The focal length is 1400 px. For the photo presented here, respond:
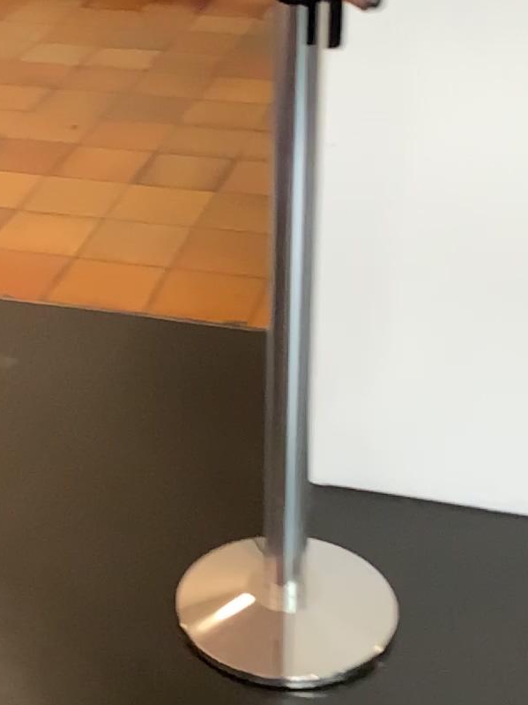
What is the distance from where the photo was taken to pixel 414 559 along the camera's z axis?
241cm

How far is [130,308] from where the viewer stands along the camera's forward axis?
3.20 meters

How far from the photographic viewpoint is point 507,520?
8.32 ft

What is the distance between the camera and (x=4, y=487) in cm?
257

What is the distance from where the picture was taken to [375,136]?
7.42 ft

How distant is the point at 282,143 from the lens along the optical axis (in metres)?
1.88

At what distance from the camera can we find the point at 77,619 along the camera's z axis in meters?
2.26

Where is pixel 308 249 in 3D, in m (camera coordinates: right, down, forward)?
(0.06, -0.15, 1.97)

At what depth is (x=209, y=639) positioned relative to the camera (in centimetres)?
220

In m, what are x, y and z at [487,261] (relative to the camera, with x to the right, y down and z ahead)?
(0.37, -0.15, 2.33)

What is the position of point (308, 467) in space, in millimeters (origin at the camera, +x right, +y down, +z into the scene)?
(76, 196, 2438)

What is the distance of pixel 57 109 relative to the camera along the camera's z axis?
434 cm
